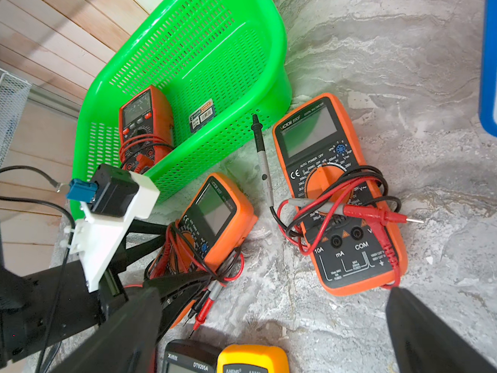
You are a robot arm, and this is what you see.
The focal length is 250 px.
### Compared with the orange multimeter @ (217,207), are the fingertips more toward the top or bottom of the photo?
Bottom

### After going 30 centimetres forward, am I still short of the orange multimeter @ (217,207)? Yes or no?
No

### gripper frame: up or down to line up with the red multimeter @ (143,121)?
Down

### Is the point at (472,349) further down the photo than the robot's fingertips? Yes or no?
Yes

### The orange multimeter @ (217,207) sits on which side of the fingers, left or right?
Left

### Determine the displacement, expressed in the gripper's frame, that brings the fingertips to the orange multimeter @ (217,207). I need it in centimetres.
Left by 6.7 centimetres, then down by 8.4 centimetres, then forward by 17.0 centimetres

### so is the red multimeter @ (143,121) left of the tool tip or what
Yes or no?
Yes

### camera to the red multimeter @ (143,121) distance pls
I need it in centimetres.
40.0 centimetres

